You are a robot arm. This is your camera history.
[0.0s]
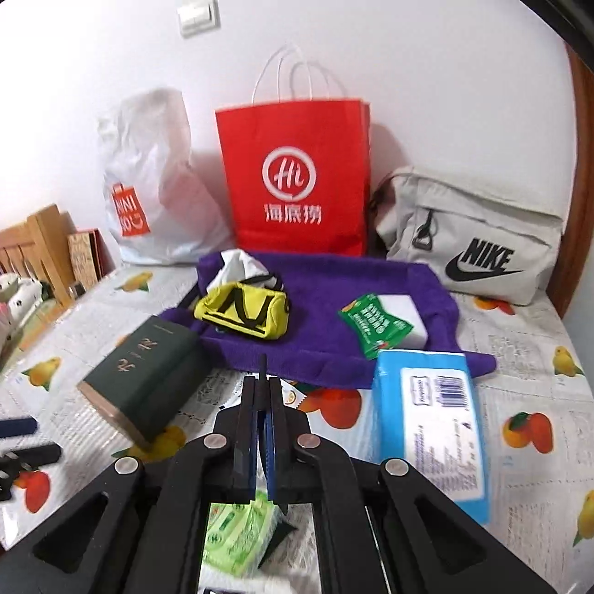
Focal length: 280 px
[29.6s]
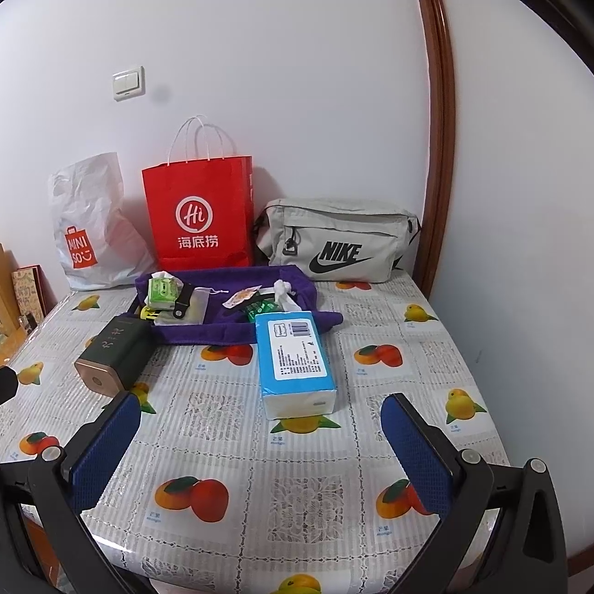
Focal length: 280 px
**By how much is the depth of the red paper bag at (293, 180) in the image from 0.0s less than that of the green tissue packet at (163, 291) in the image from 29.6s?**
9.7 centimeters

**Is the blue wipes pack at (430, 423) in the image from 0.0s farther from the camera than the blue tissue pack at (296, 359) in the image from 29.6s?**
No

